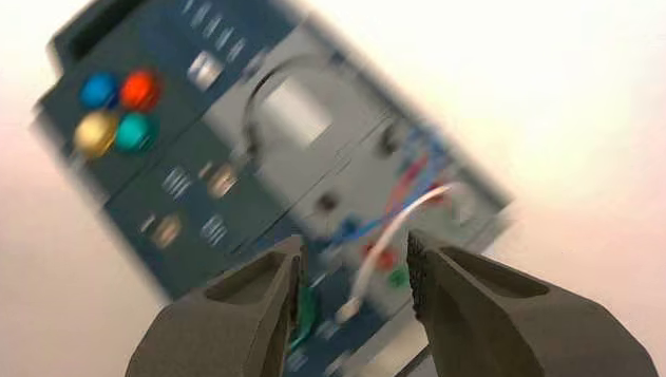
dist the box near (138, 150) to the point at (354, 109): 16.4 centimeters.
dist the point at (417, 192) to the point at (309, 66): 12.3 centimeters.
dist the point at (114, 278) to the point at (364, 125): 27.5 centimeters.
